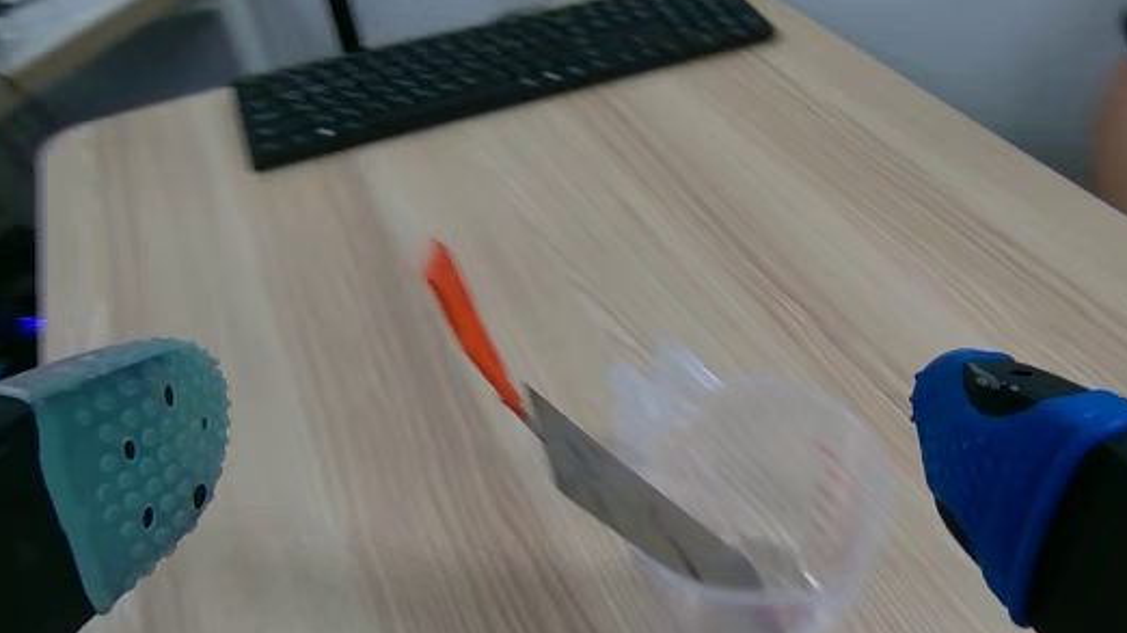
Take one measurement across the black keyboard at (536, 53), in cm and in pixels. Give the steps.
Real size ≈ 40.9 cm
Edges: (244, 127), (743, 2)
Size in the image = √((743 - 244)² + (127 - 2)²) = 514 px
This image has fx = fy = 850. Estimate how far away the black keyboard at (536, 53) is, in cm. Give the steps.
Depth = focal length · real size / size in the image = 850 · 40.9 / 514 = 67.6 cm
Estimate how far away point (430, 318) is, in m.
0.474
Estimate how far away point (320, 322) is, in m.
0.476
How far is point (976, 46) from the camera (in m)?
0.803
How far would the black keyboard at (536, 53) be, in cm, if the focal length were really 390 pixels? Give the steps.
Depth = focal length · real size / size in the image = 390 · 40.9 / 514 = 31.0 cm
